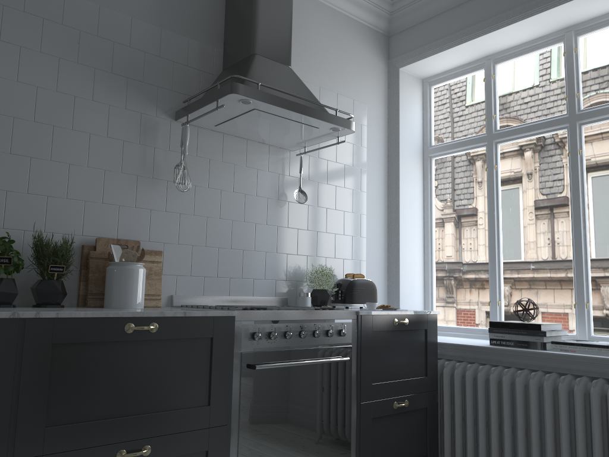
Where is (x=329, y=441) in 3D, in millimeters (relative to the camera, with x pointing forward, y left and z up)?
(2605, -125, -1050)

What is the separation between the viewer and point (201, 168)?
116 inches

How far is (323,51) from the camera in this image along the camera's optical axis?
368cm

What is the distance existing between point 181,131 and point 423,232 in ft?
6.95

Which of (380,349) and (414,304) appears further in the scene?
(414,304)

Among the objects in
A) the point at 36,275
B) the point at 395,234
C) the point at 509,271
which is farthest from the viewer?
the point at 395,234

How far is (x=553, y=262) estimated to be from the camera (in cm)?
338

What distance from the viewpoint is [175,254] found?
9.22ft

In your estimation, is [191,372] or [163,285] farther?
[163,285]

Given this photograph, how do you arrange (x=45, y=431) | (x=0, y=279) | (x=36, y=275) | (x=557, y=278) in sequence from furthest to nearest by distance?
(x=557, y=278), (x=36, y=275), (x=0, y=279), (x=45, y=431)

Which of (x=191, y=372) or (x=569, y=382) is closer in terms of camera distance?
(x=191, y=372)

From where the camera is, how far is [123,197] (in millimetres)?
2651

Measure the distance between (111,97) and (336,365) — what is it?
1766 millimetres

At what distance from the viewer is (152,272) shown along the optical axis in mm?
2632

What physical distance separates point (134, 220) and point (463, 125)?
101 inches

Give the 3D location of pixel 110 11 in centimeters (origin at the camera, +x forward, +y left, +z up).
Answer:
(269, 99, 111)

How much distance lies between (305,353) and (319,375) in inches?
5.7

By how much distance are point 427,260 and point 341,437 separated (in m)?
1.80

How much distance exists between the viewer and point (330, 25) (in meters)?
3.75

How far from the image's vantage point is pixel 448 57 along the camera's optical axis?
3878 millimetres

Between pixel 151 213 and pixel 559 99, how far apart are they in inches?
106

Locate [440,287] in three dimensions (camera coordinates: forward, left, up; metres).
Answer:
(4.01, -1.03, -0.44)

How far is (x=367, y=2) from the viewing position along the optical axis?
3897mm
